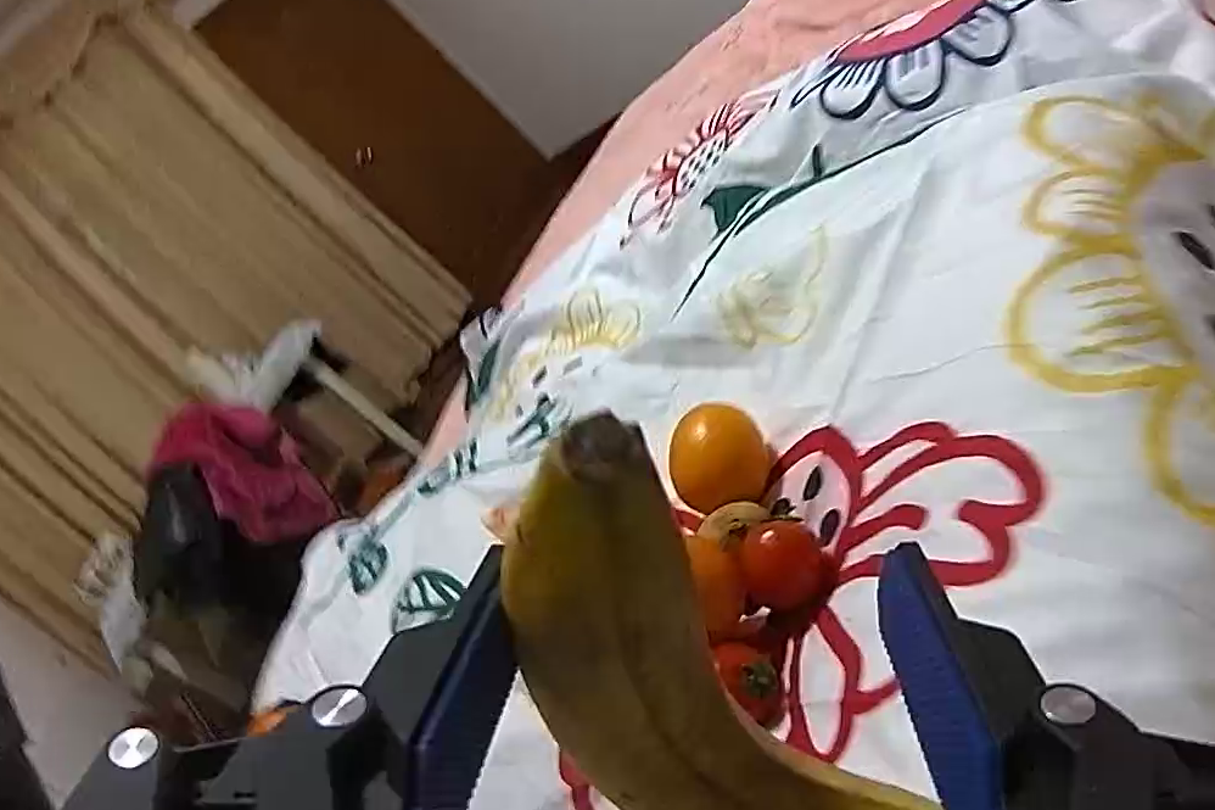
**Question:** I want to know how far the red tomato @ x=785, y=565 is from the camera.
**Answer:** I'd say 0.22 m.

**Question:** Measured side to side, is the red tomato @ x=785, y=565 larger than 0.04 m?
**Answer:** no

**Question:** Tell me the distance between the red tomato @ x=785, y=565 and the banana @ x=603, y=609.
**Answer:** Somewhere around 0.13 m.

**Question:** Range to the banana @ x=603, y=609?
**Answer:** About 0.10 m.

